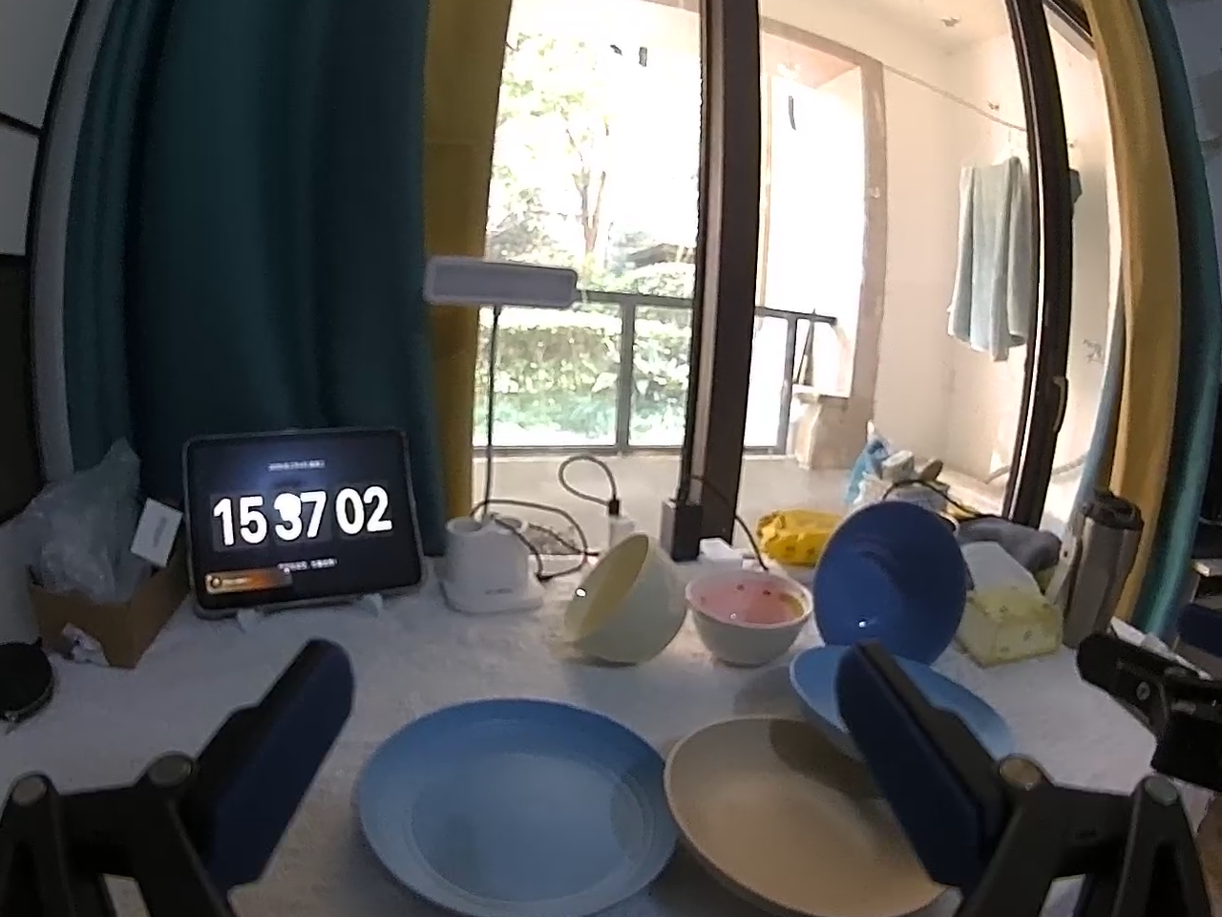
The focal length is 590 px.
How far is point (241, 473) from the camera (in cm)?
52.2
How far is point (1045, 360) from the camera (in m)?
0.96
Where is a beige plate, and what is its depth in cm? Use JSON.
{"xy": [794, 822], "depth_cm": 31.4}
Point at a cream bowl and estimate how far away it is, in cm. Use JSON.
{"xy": [627, 602], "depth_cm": 45.6}
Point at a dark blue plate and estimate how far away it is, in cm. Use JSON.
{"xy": [890, 584], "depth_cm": 54.8}
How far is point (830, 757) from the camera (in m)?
0.36
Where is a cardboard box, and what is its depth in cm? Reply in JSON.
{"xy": [102, 602], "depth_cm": 35.8}
